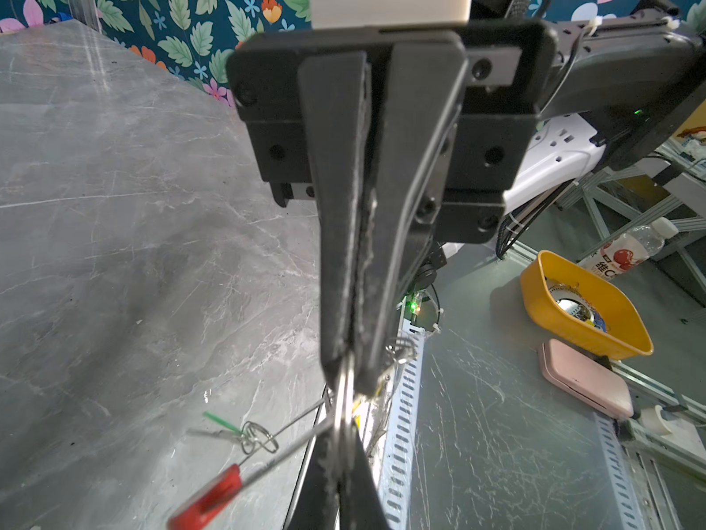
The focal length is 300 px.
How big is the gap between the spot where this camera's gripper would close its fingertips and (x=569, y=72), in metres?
0.243

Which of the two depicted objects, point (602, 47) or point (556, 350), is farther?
point (556, 350)

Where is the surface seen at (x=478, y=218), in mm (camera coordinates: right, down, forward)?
(48, -17, 117)

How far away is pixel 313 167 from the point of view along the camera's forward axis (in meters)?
0.072

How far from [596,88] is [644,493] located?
1.928 ft

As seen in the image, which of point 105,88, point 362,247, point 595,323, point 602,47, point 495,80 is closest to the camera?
point 362,247

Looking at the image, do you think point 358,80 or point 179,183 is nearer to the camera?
point 358,80

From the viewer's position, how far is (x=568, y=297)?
65.4cm

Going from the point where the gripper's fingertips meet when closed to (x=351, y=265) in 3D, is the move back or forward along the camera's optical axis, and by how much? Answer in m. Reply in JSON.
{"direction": "back", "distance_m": 0.032}

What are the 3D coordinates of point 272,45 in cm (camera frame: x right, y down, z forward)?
(-2.4, -6.1, 8.8)

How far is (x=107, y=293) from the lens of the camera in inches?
12.99

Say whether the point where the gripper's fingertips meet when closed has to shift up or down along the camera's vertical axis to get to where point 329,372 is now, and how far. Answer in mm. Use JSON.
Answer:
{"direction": "up", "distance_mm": 33}

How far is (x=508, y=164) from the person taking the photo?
0.108m

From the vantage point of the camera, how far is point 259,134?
109mm

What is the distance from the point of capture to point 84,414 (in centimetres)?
26.7

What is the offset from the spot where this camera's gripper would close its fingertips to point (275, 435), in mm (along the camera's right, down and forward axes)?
(-81, 124, 229)

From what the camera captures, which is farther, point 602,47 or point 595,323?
point 595,323

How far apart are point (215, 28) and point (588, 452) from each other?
0.967 meters

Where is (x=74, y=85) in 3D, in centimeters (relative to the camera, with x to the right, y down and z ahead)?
(-46.8, -28.2, 47.8)

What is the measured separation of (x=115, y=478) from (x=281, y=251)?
0.302 meters

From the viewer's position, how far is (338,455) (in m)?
0.070

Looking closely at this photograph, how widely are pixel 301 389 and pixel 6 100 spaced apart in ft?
1.902

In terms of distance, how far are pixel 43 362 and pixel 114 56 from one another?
56.9cm

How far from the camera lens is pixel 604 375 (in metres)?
0.546

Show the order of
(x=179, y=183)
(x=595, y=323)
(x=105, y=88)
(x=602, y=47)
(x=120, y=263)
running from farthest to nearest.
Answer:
(x=595, y=323)
(x=105, y=88)
(x=179, y=183)
(x=120, y=263)
(x=602, y=47)

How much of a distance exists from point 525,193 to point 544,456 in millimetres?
362

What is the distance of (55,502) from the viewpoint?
0.231m
